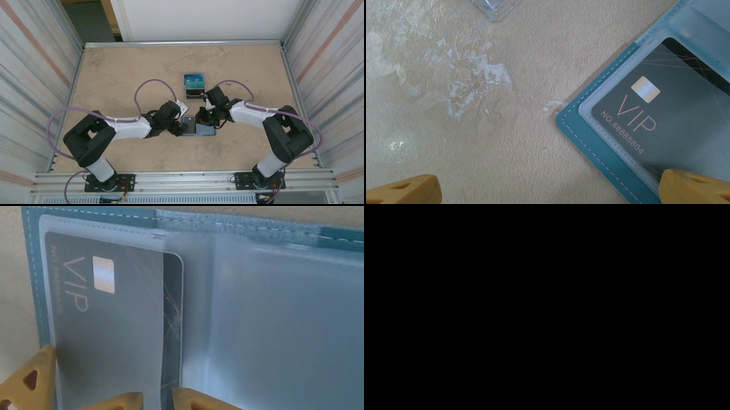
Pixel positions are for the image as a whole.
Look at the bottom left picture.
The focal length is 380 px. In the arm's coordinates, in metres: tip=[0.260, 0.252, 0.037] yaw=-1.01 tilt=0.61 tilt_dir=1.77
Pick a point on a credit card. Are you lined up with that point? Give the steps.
Credit card: pixel (110, 303)
Spot straight below the gripper: (195, 373)
Gap right in the image: about -0.029 m
Gap up in the image: about 0.017 m
Image right, in the arm's axes = (cos(yaw), sin(yaw)) = (cos(-1.01), sin(-1.01)) = (0.532, -0.847)
Image up, in the arm's axes = (-sin(yaw), cos(yaw)) = (0.847, 0.532)
Move = gap right * image right + gap up * image up = -0.029 * (0.532, -0.847) + 0.017 * (0.847, 0.532) = (-0.001, 0.034) m
Target = tip + move = (0.260, 0.252) + (-0.001, 0.034) = (0.259, 0.286) m
Distance to move = sqrt((-0.001)^2 + 0.034^2) = 0.034 m
Lined up (within 0.02 m)? 0.034 >= 0.02, so no
